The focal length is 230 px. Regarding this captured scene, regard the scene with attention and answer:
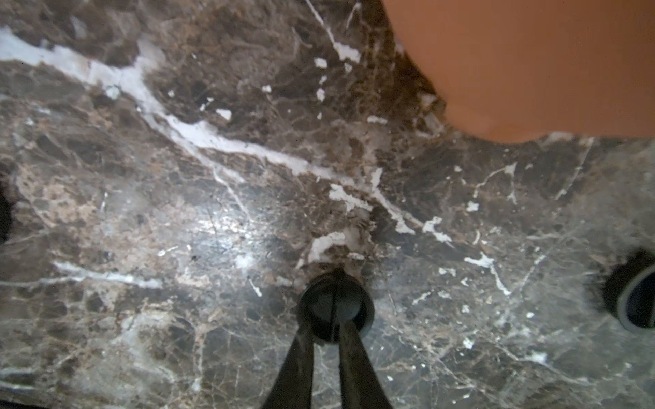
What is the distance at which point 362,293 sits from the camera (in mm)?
107

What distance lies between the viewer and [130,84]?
88 millimetres

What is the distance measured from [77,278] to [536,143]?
0.21 metres

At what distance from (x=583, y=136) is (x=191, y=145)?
164 millimetres

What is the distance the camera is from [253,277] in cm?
10.8

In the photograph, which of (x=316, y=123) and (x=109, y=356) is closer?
(x=316, y=123)

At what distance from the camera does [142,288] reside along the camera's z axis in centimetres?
10.8

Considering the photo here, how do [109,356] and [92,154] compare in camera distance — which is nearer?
[92,154]

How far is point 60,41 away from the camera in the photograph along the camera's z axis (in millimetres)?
84

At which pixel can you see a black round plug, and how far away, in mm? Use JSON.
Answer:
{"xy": [335, 301], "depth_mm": 107}

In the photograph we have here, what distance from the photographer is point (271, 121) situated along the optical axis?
0.09 m

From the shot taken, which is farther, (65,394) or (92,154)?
(65,394)

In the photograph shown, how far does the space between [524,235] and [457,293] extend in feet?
0.13

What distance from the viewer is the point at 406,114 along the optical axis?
3.65 inches

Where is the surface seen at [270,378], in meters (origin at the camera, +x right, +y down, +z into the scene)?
(-0.030, 0.086, 0.121)

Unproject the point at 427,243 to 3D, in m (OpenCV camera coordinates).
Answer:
(0.046, 0.017, 0.106)

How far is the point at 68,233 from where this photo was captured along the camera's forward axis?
10.1 cm

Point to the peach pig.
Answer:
[531,70]

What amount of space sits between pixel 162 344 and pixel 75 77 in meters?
0.12
